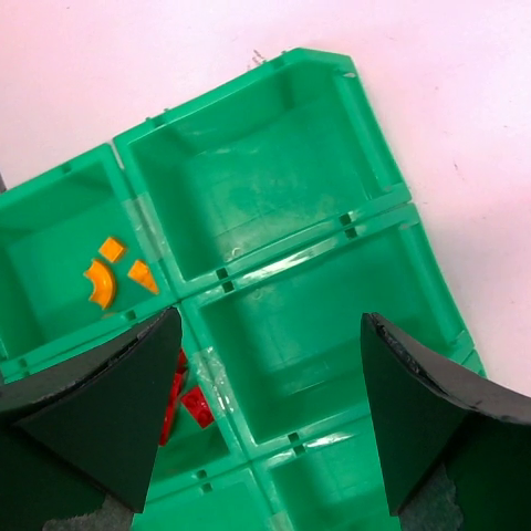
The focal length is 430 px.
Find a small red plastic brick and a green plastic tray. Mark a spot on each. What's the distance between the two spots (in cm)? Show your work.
Small red plastic brick: at (195, 403), depth ~ 35.8 cm
Green plastic tray: at (247, 172), depth ~ 36.4 cm
Offset across the image ~ 19.7 cm
Depth offset = 36.4 - 35.8 = 0.6 cm
Total distance = sqrt(offset across the image**2 + depth offset**2) = sqrt(19.7**2 + 0.6**2) = 19.7 cm
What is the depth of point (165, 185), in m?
0.328
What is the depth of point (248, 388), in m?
0.323
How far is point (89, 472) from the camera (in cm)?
8.3
